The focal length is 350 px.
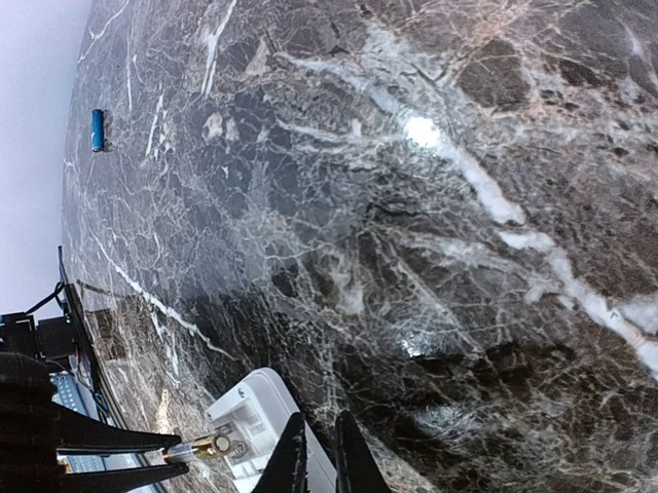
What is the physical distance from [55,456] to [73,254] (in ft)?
1.397

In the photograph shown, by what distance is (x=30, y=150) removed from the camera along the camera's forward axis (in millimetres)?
439

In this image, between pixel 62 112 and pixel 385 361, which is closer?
pixel 385 361

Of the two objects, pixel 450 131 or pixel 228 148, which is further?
pixel 228 148

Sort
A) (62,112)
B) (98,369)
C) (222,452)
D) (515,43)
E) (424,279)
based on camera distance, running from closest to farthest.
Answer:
(515,43) → (424,279) → (222,452) → (98,369) → (62,112)

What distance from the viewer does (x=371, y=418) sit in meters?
0.096

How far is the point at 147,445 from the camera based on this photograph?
124 millimetres

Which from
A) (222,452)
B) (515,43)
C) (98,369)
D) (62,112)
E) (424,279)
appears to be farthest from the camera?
(62,112)

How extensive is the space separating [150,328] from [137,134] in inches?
5.05

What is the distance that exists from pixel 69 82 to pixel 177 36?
44.9cm

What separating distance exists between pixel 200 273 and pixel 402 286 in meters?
0.101

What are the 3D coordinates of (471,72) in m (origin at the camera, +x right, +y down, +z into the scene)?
(0.035, -0.040, 0.068)

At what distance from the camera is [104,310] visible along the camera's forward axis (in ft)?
1.008

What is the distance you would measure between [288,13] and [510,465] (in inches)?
6.02

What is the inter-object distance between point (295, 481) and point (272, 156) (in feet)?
0.312

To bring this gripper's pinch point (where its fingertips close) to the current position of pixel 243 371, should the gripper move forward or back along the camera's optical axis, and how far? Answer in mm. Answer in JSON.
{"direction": "forward", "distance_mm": 45}

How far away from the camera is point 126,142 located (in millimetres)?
218

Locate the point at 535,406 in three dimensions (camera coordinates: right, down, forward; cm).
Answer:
(4.9, 3.6, 6.5)

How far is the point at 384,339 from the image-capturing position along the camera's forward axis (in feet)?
0.301

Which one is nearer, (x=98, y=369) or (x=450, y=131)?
(x=450, y=131)

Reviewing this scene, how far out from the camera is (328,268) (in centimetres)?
10.3

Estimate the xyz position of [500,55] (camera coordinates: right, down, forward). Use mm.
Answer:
(40, -42, 63)

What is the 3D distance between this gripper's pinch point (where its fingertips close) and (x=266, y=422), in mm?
25

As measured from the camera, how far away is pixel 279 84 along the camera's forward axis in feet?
0.359

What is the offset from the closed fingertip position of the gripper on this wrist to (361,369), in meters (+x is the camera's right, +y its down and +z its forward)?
(0.012, -0.017, 0.004)

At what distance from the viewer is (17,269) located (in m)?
0.515

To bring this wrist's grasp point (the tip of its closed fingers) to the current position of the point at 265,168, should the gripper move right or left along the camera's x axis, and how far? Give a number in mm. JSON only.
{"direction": "left", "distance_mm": 19}
